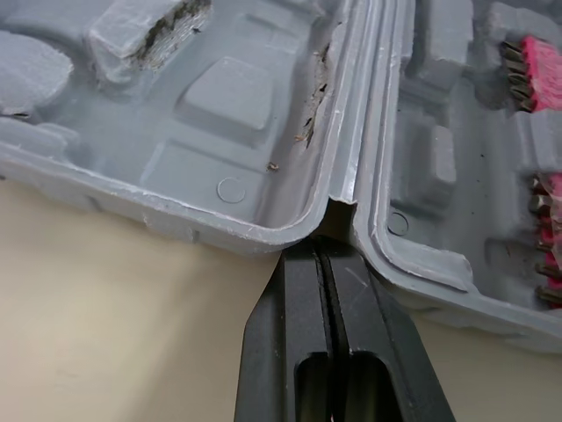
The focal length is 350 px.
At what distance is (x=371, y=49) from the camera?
4.44 inches

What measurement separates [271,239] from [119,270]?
1.61 inches

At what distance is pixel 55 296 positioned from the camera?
8.3 cm

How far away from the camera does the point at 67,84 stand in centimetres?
9.3

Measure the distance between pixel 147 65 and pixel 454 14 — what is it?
0.409ft

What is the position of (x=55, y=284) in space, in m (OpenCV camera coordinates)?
(-0.055, 0.016, 0.084)

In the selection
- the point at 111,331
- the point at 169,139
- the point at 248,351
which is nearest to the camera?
the point at 248,351

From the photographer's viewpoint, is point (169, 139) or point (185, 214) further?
point (169, 139)

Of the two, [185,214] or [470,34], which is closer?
[185,214]

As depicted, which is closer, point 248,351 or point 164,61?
point 248,351

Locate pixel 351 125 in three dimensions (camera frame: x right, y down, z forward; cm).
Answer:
(1.9, -2.6, 9.8)

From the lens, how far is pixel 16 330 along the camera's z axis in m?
0.079

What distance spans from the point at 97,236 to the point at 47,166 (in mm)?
22

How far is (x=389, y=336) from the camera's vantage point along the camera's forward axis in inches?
2.41

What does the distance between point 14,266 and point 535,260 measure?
5.77 inches

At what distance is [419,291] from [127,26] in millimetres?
108

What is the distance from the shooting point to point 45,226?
0.087 m

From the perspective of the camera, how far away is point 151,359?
0.082 m

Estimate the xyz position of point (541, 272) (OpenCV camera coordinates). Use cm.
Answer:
(7.8, 1.7, 10.6)

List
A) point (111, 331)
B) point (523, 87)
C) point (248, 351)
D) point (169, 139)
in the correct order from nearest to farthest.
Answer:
point (248, 351)
point (111, 331)
point (169, 139)
point (523, 87)

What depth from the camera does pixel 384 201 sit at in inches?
3.35

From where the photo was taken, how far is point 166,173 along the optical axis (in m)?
0.099
